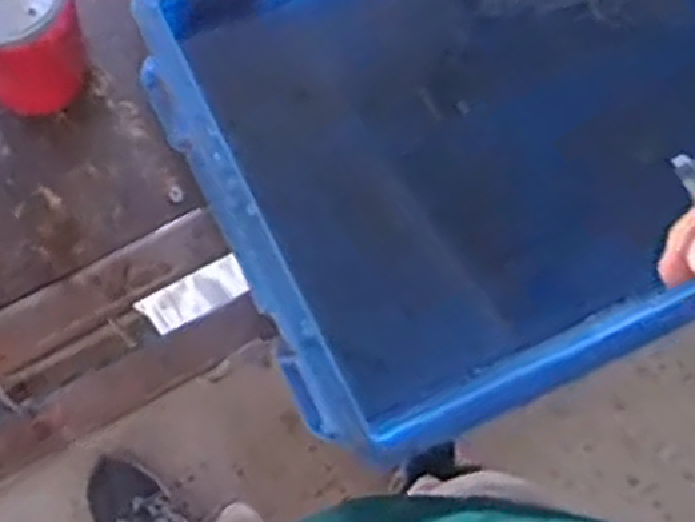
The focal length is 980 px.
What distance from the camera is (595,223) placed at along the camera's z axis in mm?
790

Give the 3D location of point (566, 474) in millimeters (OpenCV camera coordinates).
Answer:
(282, 288, 1490)

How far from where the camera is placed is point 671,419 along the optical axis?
1.561 metres

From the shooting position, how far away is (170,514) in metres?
1.319

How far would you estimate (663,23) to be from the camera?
733 millimetres

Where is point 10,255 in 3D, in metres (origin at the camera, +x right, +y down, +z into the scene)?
(-0.232, -0.002, 0.644)

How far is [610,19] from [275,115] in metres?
0.263

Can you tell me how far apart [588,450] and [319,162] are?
963 millimetres

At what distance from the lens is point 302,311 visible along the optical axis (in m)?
0.537

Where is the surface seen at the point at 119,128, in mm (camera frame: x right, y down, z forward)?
(-161, -92, 670)

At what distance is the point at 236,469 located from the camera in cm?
139.4

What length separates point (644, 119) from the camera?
76.3 centimetres

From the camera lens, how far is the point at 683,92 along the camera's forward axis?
74.6 centimetres

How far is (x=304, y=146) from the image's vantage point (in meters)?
0.664
